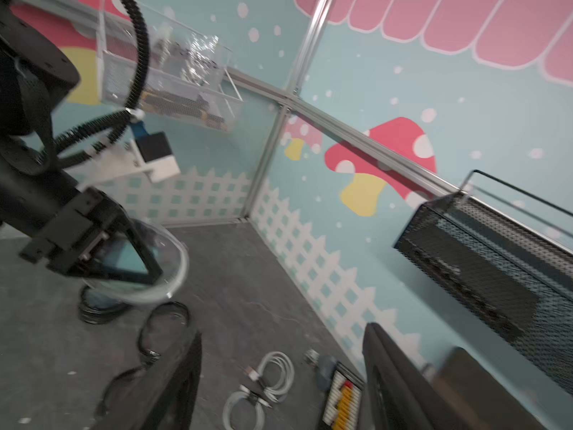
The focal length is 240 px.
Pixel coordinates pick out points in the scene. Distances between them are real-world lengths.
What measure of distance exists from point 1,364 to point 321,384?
1.709 feet

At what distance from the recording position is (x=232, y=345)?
0.499 meters

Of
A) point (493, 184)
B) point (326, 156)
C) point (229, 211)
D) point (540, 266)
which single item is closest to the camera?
point (540, 266)

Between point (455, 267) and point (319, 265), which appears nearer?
point (455, 267)

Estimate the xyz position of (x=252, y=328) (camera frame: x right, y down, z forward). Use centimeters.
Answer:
(-7.9, 23.9, 54.8)

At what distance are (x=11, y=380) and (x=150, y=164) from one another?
367 millimetres

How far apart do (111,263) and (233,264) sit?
1.531 feet

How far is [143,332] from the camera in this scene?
0.414 meters

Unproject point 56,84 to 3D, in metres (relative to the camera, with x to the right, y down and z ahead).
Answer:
(-0.169, -0.089, 0.167)

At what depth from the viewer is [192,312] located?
0.516 meters

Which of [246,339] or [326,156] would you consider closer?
[246,339]

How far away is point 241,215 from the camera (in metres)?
0.953

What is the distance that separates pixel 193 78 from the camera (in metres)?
0.524

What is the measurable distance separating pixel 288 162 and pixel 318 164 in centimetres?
12.5

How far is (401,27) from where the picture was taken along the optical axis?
54.2 cm

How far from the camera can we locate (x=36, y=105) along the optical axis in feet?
0.533

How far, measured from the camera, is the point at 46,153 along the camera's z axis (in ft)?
0.620

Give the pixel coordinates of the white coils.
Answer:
(275, 372)
